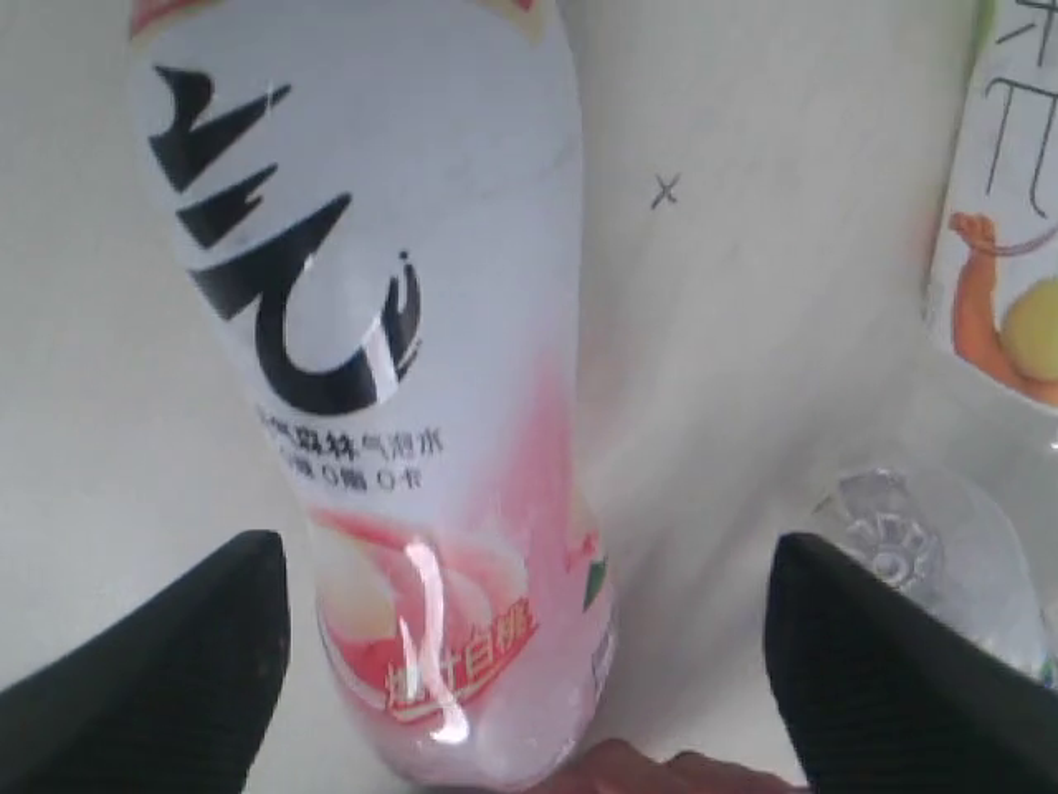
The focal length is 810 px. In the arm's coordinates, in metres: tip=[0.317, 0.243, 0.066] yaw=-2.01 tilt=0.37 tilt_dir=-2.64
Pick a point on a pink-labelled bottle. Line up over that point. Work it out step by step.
Pink-labelled bottle: pixel (382, 331)
Spot straight below the gripper: (481, 480)
Gap right in the image ≈ -0.015 m
Gap up in the image ≈ 0.033 m
Image right, in the arm's axes = (cos(yaw), sin(yaw)) = (cos(-2.01), sin(-2.01)) = (-0.425, -0.905)
Image up, in the arm's axes = (-sin(yaw), cos(yaw)) = (0.905, -0.425)
Move = gap right × image right + gap up × image up = -0.015 × (-0.425, -0.905) + 0.033 × (0.905, -0.425) = (0.036, 0.000) m
Target = tip + move = (0.317, 0.243) + (0.036, 0.000) = (0.353, 0.243) m
Distance to move = √(0.036² + 0.000²) = 0.036 m
Lined up to begin with (within 0.02 m)? 0.036 ≥ 0.02, so no
